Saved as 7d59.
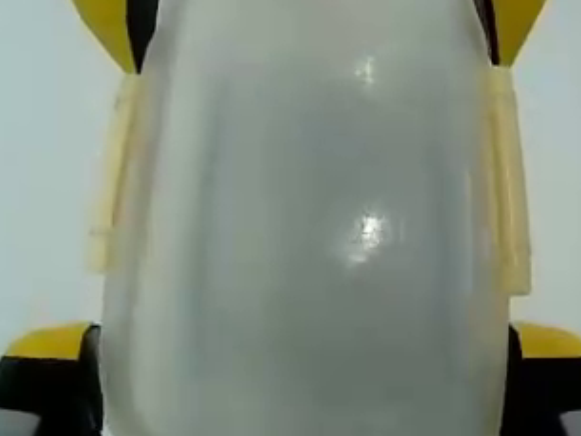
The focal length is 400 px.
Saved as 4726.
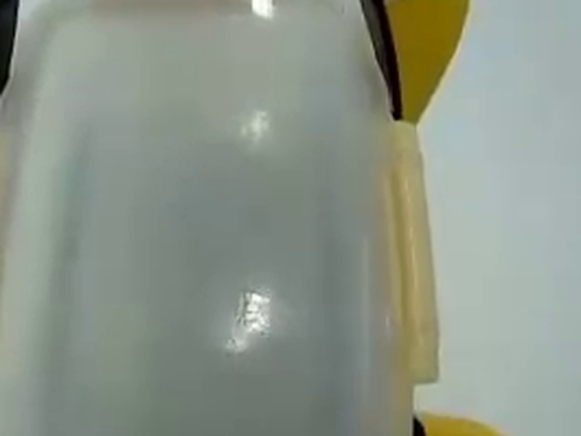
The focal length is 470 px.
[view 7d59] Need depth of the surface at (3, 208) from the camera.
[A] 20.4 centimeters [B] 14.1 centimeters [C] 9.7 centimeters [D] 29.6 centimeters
[A] 20.4 centimeters
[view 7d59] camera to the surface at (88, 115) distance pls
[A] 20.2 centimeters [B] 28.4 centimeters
[A] 20.2 centimeters
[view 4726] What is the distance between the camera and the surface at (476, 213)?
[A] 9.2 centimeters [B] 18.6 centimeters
[B] 18.6 centimeters
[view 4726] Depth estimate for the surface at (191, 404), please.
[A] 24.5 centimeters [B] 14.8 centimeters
[B] 14.8 centimeters
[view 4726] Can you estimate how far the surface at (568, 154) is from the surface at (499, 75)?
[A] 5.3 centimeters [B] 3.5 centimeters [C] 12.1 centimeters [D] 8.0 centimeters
[A] 5.3 centimeters
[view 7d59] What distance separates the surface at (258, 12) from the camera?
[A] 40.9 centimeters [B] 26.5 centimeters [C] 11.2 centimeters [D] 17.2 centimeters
[D] 17.2 centimeters
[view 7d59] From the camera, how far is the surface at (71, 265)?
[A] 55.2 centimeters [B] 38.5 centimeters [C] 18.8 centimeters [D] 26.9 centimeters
[C] 18.8 centimeters
